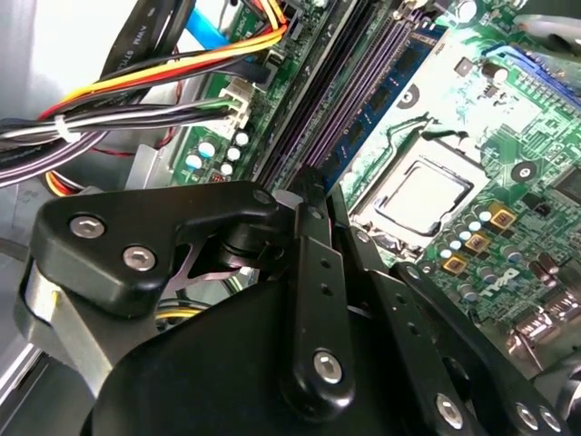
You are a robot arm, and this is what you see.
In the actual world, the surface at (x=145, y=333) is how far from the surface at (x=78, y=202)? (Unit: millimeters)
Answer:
32 mm
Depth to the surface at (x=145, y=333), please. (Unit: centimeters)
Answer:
6.9 cm
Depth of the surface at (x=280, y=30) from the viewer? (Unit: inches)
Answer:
4.9 in
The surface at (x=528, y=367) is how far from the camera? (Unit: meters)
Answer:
0.219 m
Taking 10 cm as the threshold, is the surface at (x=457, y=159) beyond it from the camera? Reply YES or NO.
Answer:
YES
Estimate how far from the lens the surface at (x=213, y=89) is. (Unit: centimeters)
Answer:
16.4 cm
